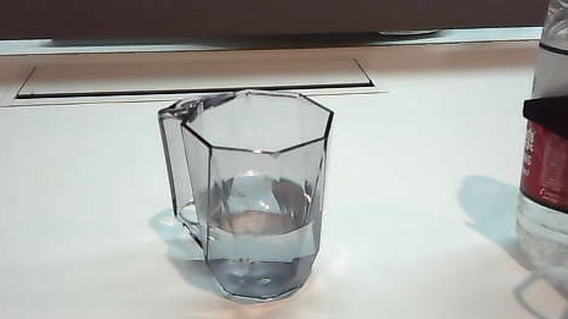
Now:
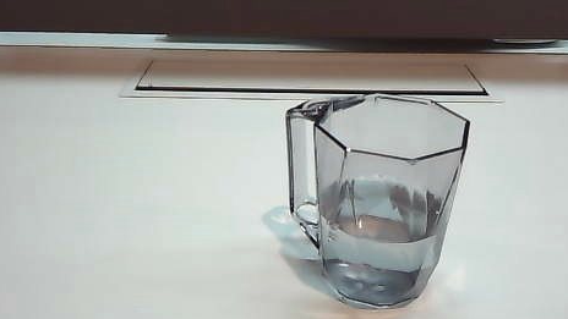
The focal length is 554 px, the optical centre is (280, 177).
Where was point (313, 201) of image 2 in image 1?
[193, 201]
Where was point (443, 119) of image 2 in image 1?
[310, 111]
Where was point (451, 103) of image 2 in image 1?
[335, 95]
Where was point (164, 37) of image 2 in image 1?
[47, 42]
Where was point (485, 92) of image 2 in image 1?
[371, 83]
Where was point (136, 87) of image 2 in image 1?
[16, 96]
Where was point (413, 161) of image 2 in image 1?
[275, 154]
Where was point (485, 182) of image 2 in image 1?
[369, 169]
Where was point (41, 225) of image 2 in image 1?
out of view
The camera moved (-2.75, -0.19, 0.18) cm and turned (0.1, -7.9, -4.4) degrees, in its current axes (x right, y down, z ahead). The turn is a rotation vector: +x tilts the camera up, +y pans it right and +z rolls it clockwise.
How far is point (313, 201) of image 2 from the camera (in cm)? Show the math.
Same point in image 1: (193, 201)
Lens distortion: small
With the camera's turn undone = (193, 201) rotated by (-0.1, 7.9, 4.4) degrees = (268, 198)
Parallax in x = 268 − 313 = -45 px
Pixels from centre = 268 − 280 = -12 px
Depth = (focal length × move right − pixels from centre × move ahead) / parallax = (554 × (-2.75) − (-12) × 0.18) / (-45) = (-1523.5 − (-2.16)) / (-45) = -1521.34 / (-45) = 33.8 cm
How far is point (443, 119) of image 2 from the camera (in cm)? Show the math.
Same point in image 1: (310, 111)
Lens distortion: small
With the camera's turn undone = (310, 111) rotated by (-0.1, 7.9, 4.4) degrees = (393, 116)
Parallax in x = 393 − 443 = -50 px
Pixels from centre = 393 − 280 = 113 px
Depth = (focal length × move right − pixels from centre × move ahead) / parallax = (554 × (-2.75) − 113 × 0.18) / (-50) = (-1523.5 − 20.34) / (-50) = -1543.84 / (-50) = 30.9 cm
